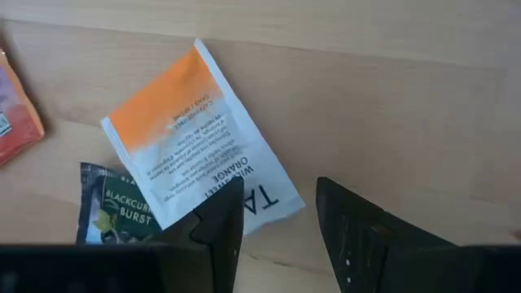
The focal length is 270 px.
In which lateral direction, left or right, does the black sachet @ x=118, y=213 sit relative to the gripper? left
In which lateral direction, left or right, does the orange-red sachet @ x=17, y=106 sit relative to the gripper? left
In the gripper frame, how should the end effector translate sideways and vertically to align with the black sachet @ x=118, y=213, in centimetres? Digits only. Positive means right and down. -8.0, 2.1
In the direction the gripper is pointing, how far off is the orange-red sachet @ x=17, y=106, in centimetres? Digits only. 4.6
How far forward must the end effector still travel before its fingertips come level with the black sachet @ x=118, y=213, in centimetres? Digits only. 1.3
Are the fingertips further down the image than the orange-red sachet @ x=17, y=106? yes
